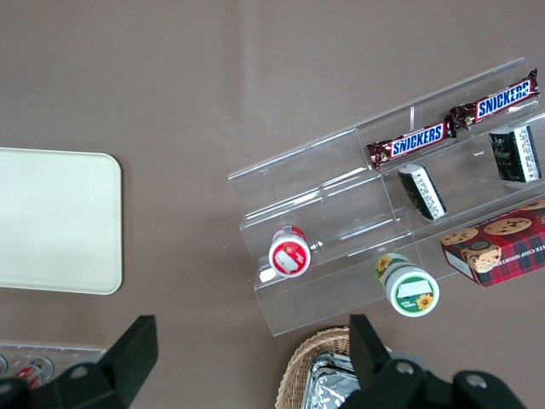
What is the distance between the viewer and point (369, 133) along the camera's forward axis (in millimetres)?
553

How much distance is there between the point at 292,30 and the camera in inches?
21.27

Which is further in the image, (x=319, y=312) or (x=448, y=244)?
(x=319, y=312)

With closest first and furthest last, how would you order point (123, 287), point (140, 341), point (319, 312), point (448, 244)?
point (140, 341), point (448, 244), point (319, 312), point (123, 287)

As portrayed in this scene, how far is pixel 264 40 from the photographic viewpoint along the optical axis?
21.43 inches

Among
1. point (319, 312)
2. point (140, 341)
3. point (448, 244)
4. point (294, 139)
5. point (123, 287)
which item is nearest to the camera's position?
point (140, 341)

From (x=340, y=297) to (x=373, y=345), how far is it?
0.423m

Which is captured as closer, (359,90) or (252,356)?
(359,90)

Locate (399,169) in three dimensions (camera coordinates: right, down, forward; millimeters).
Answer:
(170, -46, 471)

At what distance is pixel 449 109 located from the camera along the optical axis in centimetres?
54.4

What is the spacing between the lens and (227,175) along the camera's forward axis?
22.75 inches

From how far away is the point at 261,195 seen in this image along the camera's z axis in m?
0.580

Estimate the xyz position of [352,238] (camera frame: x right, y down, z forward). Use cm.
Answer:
(12.8, 6.2, 58.0)

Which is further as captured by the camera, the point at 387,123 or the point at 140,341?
the point at 387,123

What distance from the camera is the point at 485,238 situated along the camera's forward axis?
37.4 centimetres

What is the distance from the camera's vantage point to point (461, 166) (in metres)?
0.558

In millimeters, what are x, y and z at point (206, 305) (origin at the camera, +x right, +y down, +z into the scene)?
(-129, 188, 613)

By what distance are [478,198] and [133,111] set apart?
589 mm

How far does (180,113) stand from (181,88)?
41 millimetres

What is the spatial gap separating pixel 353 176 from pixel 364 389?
48.6 cm

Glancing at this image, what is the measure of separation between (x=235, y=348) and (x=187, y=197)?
290 mm

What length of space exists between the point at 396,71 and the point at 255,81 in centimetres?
22.8

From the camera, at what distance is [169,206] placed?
0.592m
